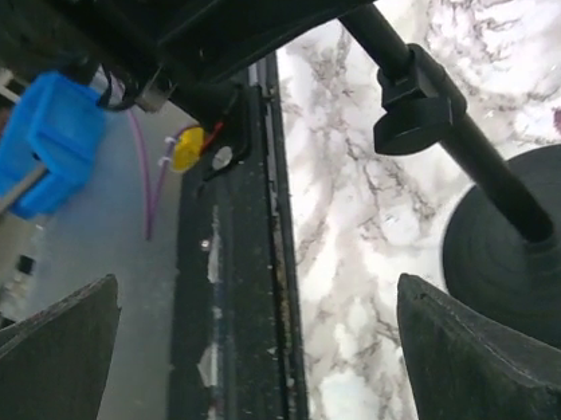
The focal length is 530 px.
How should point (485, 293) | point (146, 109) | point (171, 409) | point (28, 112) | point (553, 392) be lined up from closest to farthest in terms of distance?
1. point (553, 392)
2. point (146, 109)
3. point (485, 293)
4. point (171, 409)
5. point (28, 112)

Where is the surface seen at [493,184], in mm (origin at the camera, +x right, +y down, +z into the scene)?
(90, -11, 224)

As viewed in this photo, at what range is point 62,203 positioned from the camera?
89.1 centimetres

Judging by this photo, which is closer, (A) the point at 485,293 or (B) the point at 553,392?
(B) the point at 553,392

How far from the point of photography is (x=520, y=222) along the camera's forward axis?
0.806ft

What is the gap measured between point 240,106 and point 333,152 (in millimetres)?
179

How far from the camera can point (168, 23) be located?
0.599 feet

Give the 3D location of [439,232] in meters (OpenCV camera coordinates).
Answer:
(0.100, 0.014, 0.332)

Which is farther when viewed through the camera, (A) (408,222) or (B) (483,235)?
(A) (408,222)

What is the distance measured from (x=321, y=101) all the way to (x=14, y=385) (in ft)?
1.423

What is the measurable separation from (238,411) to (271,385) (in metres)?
0.034

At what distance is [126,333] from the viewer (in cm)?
54.3

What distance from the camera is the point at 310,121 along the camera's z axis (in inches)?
19.38

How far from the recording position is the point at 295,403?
1.151ft

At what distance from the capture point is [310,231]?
41.9cm

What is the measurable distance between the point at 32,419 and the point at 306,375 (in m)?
0.275

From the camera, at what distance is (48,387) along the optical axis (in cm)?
10.2

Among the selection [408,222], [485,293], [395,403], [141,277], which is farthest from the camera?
[141,277]

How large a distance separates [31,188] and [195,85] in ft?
2.528

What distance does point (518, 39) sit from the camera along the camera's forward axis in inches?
14.17

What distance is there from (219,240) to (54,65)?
27.6 cm

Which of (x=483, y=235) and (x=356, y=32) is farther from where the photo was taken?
(x=483, y=235)

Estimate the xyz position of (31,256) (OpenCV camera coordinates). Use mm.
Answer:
(-420, 79, 880)
